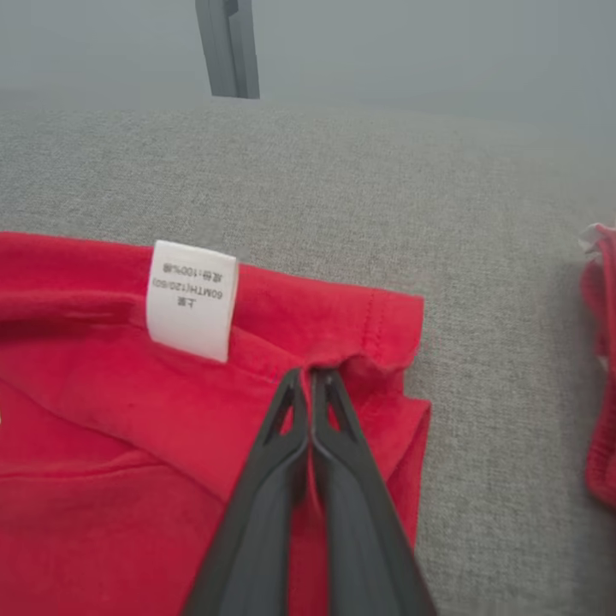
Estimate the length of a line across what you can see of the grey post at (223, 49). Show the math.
Actual size ≈ 7.3 cm
Endpoints: (203, 52), (255, 46)
Size in the image = √((255 − 203)² + (52 − 46)²) = 52 px
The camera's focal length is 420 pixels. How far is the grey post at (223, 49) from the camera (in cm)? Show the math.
Distance = focal length × actual size / size in the image = 420 × 7.3 / 52 = 59.0 cm
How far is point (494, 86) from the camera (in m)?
0.522
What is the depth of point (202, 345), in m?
0.123
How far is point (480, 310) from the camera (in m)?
0.171
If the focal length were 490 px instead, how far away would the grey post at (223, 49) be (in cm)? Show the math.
Distance = focal length × actual size / size in the image = 490 × 7.3 / 52 = 68.8 cm
